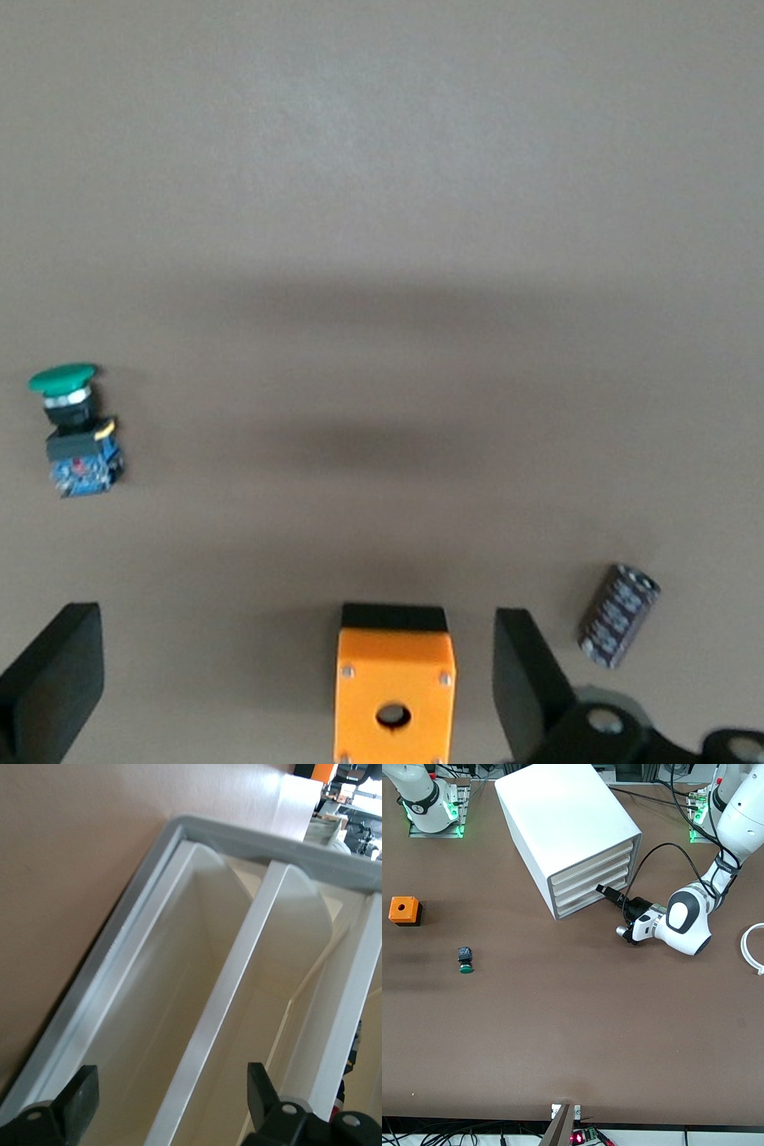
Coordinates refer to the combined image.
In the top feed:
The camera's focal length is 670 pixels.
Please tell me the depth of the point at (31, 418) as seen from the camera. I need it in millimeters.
About 424 millimeters.
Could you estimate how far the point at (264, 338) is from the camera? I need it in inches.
It's 16.2 inches away.
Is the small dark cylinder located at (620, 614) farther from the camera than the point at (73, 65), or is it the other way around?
The more distant is the small dark cylinder located at (620, 614).
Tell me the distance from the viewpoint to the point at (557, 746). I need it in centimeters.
Around 10.1 centimeters.
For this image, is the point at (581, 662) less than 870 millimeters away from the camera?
yes
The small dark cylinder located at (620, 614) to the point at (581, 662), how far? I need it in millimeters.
That's roughly 59 millimeters.
